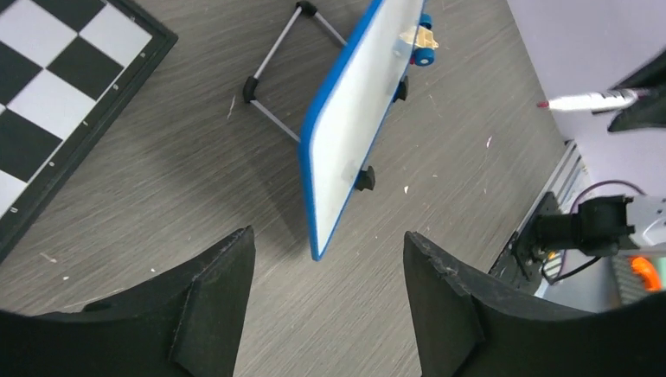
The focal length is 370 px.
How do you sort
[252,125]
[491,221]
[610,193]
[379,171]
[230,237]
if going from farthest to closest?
[610,193] > [491,221] > [379,171] > [252,125] > [230,237]

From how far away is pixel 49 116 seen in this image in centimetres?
24.8

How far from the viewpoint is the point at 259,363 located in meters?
0.329

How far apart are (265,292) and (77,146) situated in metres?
0.190

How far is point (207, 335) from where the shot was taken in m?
0.091

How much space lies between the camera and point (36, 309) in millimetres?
243

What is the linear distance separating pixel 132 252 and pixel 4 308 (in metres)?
0.079

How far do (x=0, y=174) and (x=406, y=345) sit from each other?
0.408 m

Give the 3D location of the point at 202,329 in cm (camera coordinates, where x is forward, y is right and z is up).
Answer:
(8.8, -3.1, -3.3)

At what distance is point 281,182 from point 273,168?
0.62 inches

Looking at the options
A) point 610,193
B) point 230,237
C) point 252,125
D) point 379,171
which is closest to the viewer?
point 230,237

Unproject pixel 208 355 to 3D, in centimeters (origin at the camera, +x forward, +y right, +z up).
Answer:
(9.2, -3.1, -4.2)

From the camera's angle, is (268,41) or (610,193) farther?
(610,193)

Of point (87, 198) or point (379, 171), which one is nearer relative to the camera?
point (87, 198)

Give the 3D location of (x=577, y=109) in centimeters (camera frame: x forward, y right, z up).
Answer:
(21.5, 14.2, 4.6)

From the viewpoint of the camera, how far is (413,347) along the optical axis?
445mm

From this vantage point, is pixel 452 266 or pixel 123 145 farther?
pixel 123 145

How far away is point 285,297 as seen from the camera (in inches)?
13.96

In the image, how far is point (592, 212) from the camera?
574mm

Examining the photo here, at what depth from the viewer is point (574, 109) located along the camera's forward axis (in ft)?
0.704

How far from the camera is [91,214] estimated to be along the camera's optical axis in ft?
0.888

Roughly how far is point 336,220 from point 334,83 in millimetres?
195

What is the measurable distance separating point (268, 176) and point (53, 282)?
0.611 ft
